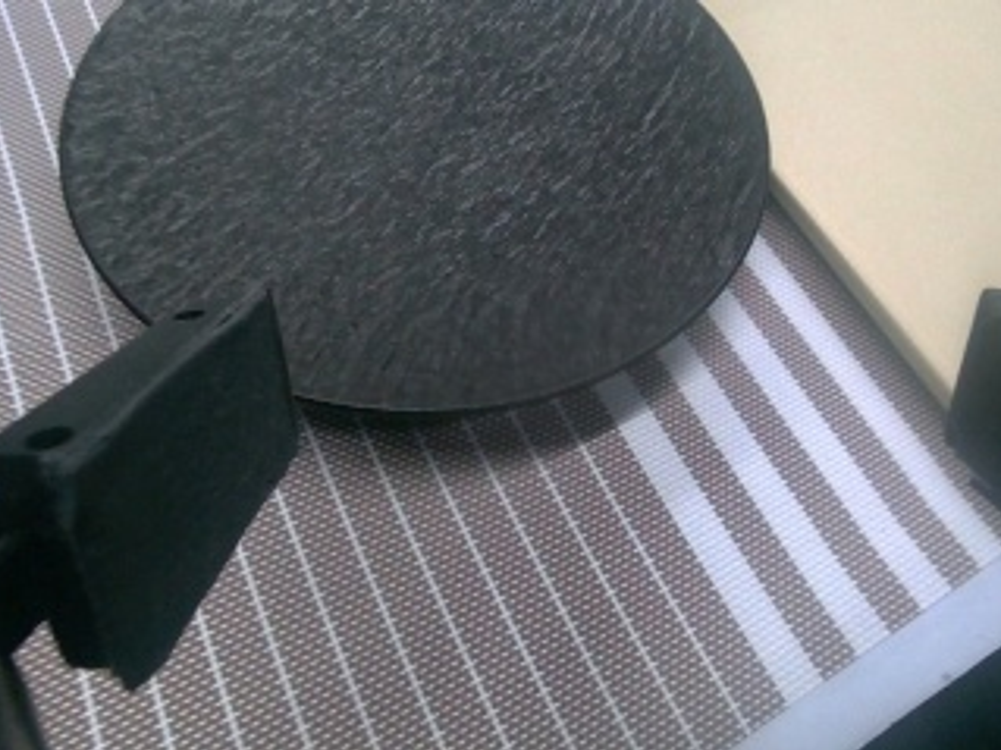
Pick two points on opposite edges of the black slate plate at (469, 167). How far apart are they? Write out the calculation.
Physical size: about 19.6 cm
Opposite edges: (70, 205), (760, 205)
Size in the image = 760 - 70 = 690 px
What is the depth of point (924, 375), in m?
0.208
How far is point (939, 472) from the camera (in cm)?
20.1
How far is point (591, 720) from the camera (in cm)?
16.0
